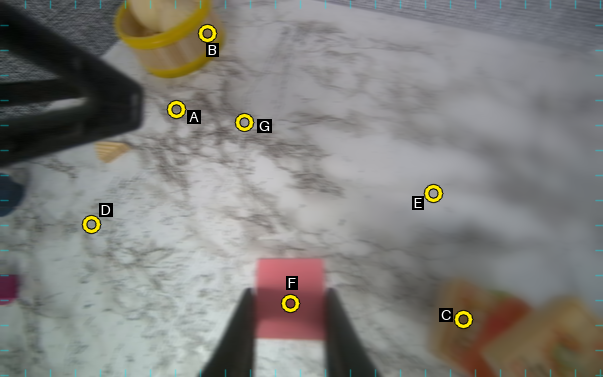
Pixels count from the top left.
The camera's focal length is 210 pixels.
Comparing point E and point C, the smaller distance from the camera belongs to point C.
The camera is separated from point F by 9.0 centimeters.
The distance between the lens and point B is 35.5 centimeters.
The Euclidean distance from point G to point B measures 17.1 centimeters.
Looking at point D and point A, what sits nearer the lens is point D.
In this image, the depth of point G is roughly 31.5 centimeters.
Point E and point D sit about 43.3 centimeters from each other.
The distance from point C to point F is 16.9 centimeters.
